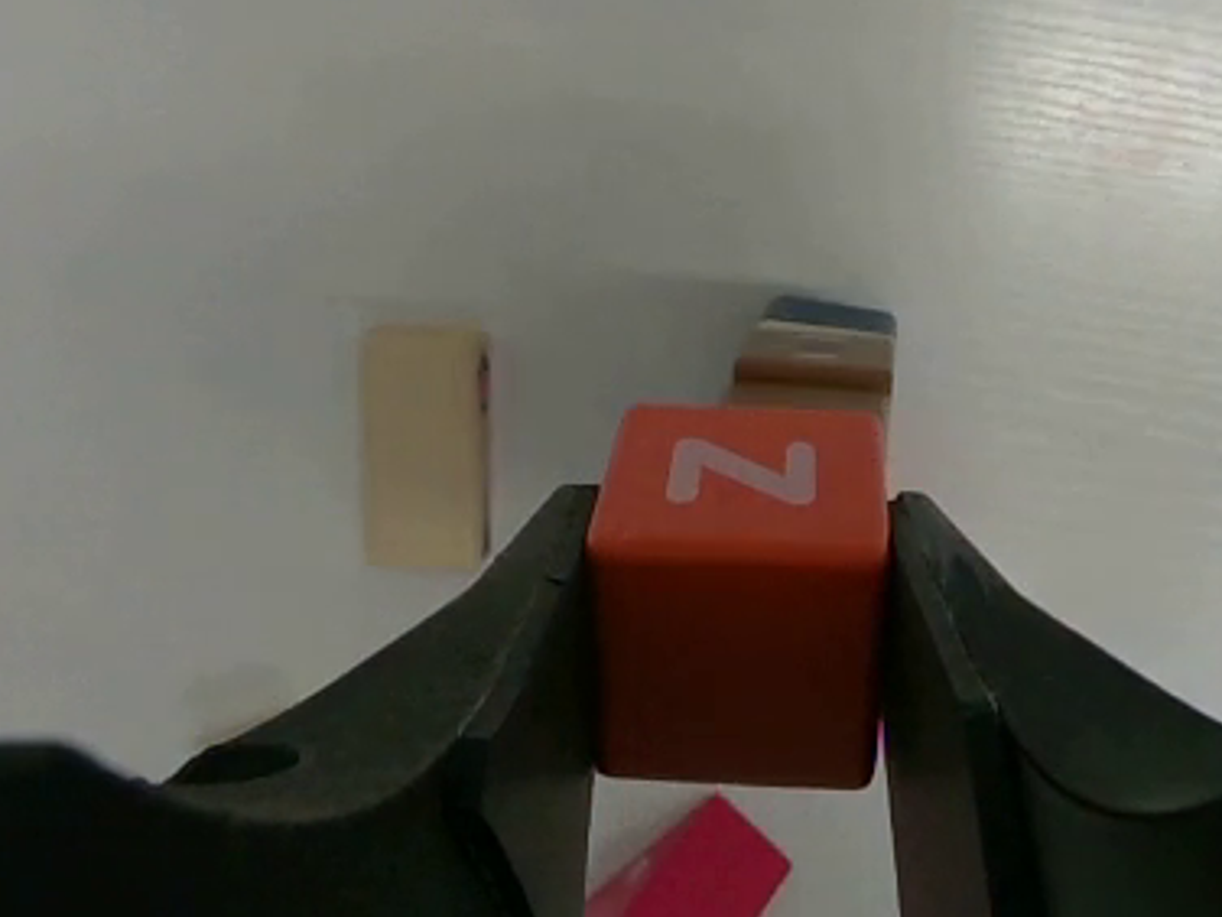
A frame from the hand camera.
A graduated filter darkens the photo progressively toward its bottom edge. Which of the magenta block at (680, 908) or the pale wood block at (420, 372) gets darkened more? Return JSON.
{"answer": "the magenta block"}
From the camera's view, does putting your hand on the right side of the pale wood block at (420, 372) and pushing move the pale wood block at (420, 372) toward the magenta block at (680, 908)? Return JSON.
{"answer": "no"}
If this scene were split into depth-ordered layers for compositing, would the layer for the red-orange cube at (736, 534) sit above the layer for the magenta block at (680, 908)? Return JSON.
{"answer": "yes"}
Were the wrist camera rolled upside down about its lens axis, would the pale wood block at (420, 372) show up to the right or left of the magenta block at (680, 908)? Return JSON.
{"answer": "right"}
